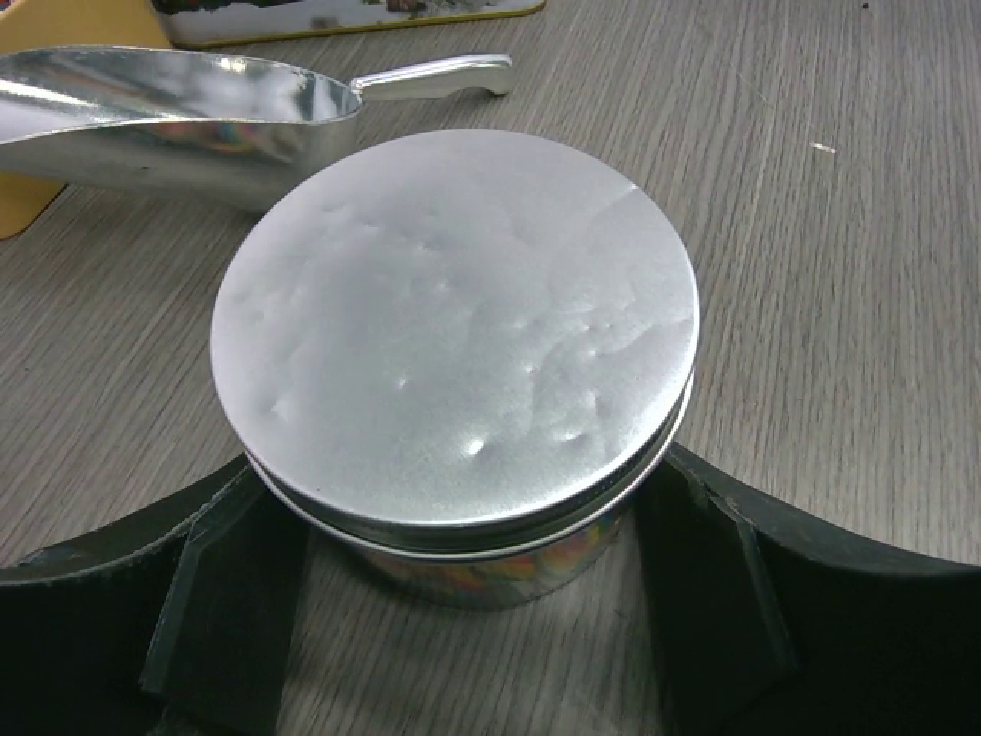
From this photo, how wide is the round lid seen at (x=454, y=328)? Roughly 7.7 cm.
i need the depth for the round lid seen at (x=454, y=328) Roughly 9.5 cm from the viewpoint.
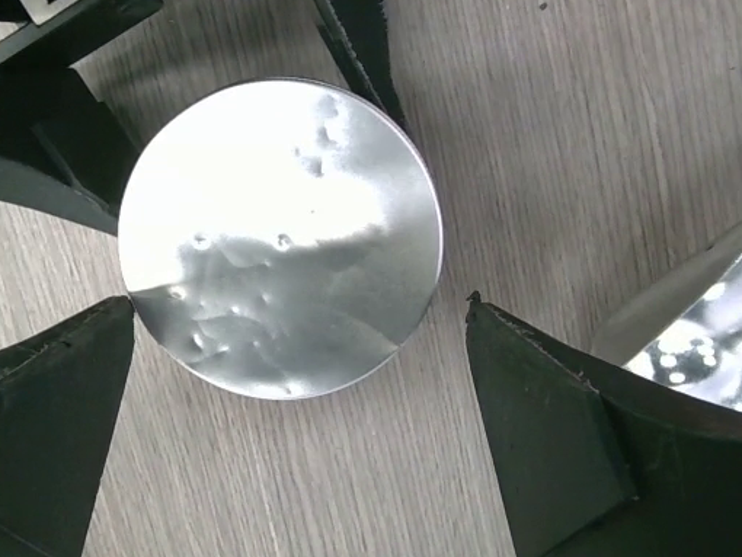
From this photo, how wide is the shiny metal scoop seen at (x=282, y=227)? Roughly 8.1 cm.
i need the depth for the shiny metal scoop seen at (x=282, y=227) Roughly 14.2 cm from the viewpoint.
